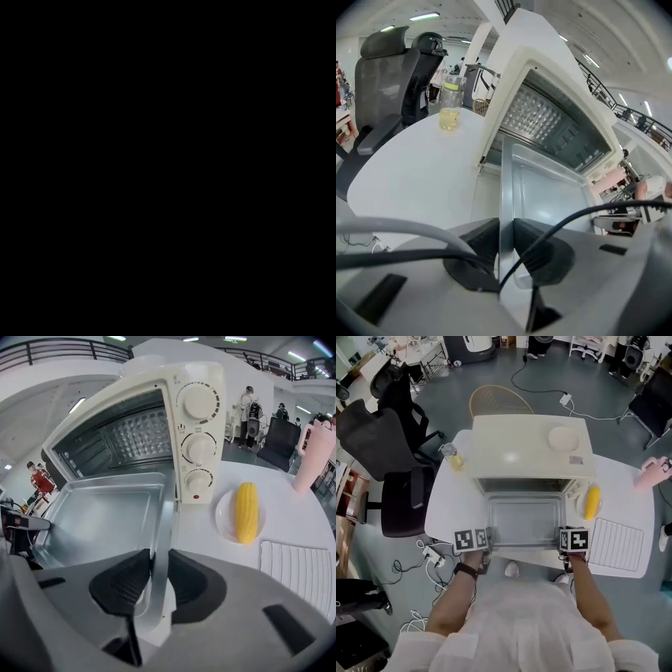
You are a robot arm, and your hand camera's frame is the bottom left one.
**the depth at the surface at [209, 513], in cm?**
23.3 cm

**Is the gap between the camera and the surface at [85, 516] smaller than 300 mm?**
yes

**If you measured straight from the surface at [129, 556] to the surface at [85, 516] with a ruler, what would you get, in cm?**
12.9 cm

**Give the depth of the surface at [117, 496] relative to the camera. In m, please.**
0.152 m

